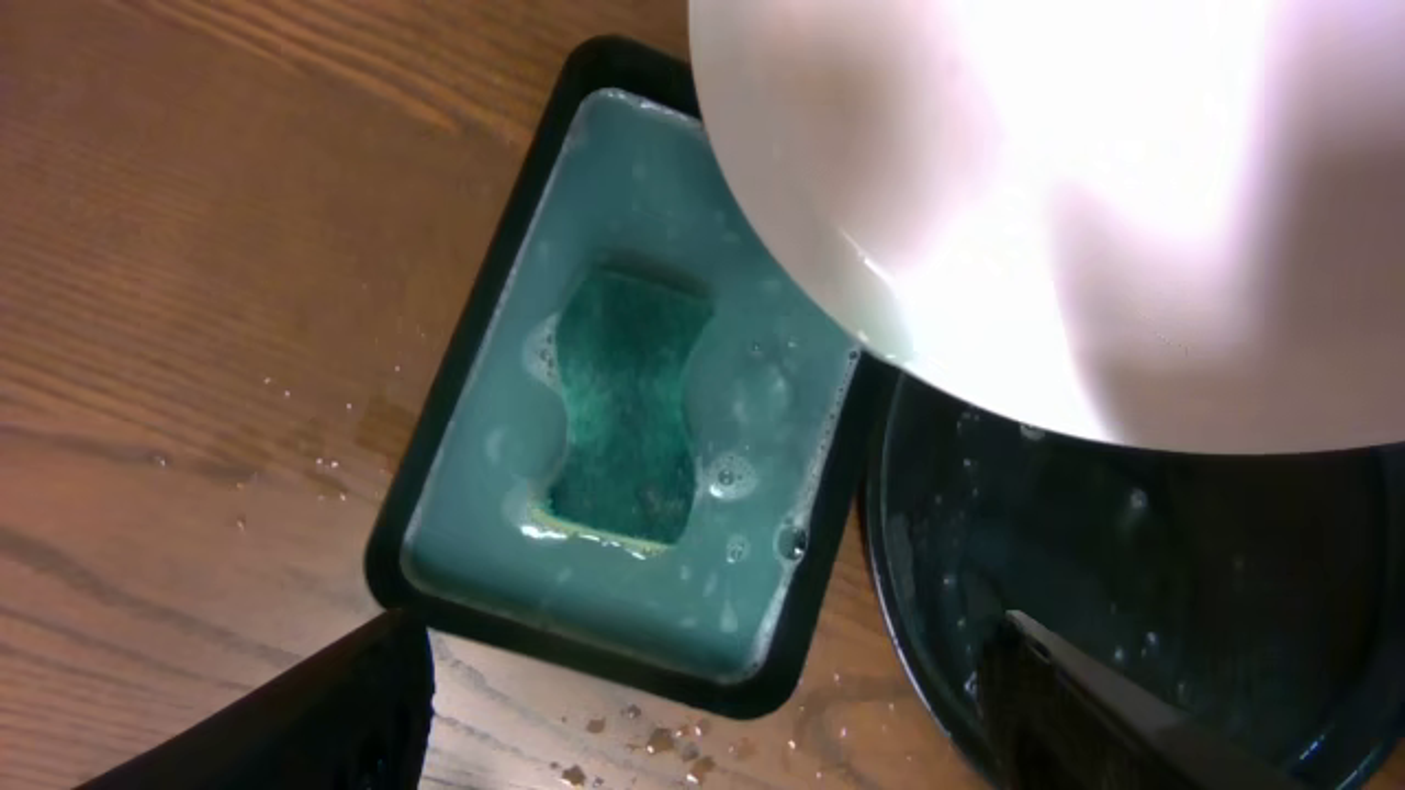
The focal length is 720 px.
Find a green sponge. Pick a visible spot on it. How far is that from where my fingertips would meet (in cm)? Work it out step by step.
Where the fingertips would meet: at (702, 648), depth: about 9.5 cm
Green sponge: at (628, 411), depth: about 33.3 cm
Ahead = object depth - fingertip depth = 33.3 - 9.5 = 23.8 cm
Right of the fingertips: about -3.7 cm
Down from the fingertips: about -2.7 cm
Straight-line distance = sqrt(ahead^2 + right^2 + down^2) = sqrt(23.8^2 + (-3.7)^2 + (-2.7)^2) = 24.2 cm
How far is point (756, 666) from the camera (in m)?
0.341
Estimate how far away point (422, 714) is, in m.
0.095
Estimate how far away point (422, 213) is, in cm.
33.9
